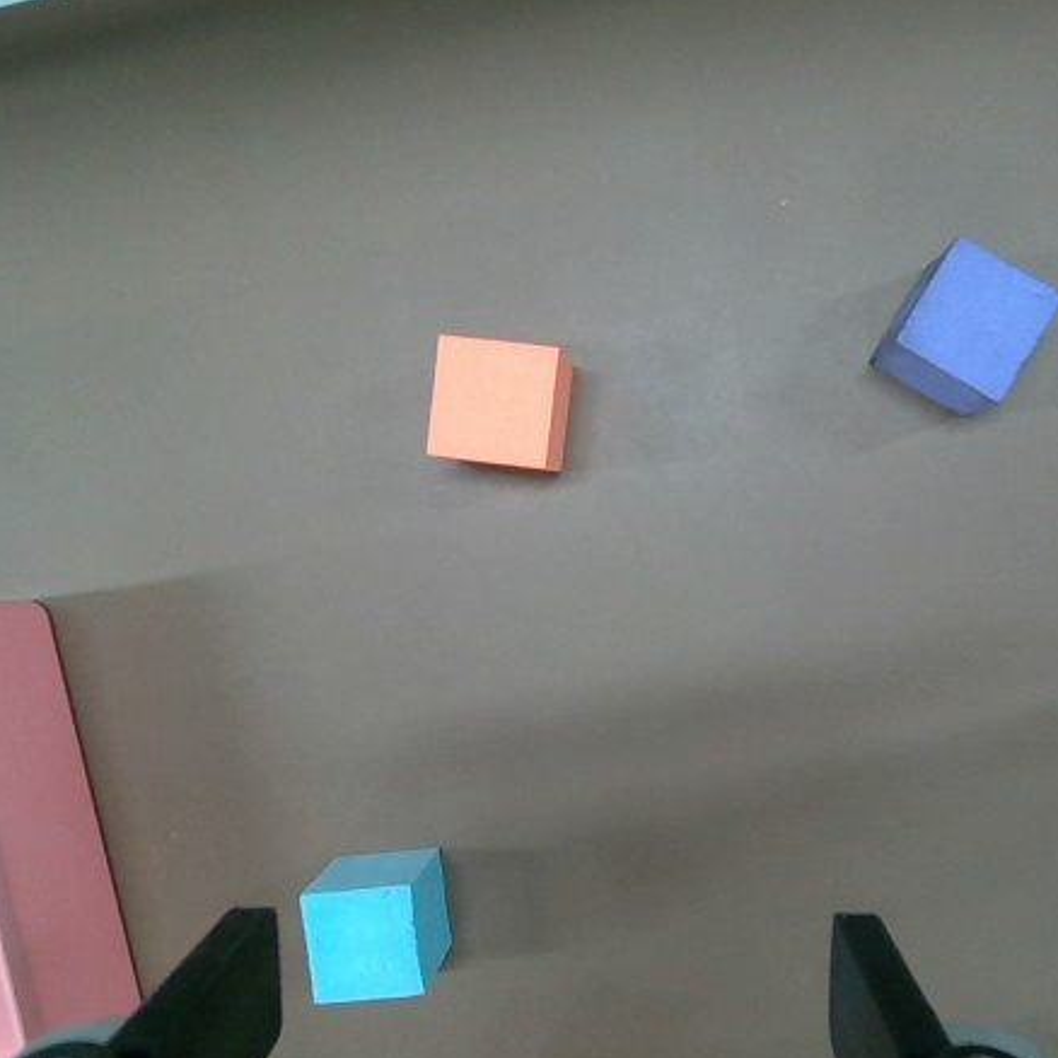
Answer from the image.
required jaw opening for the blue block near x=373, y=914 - 8 centimetres
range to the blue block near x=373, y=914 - 48 centimetres
